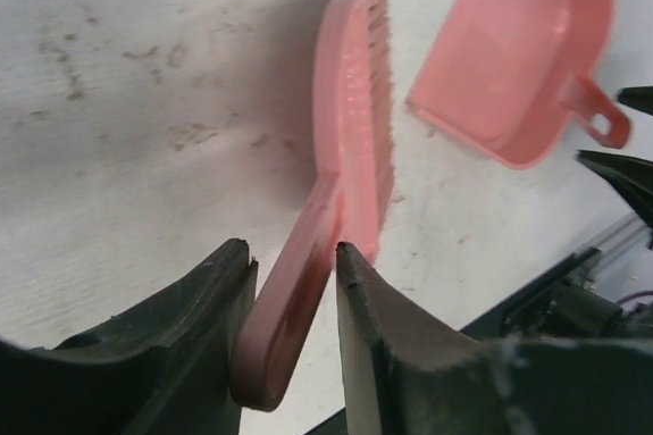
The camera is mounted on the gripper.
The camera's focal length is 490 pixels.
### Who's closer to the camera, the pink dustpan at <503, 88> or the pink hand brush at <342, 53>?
The pink hand brush

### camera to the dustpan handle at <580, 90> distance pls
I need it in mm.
Approximately 335 mm

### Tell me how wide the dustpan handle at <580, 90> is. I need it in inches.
Approximately 1.0 in

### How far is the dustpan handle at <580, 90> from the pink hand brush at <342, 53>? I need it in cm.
Approximately 24.2 cm

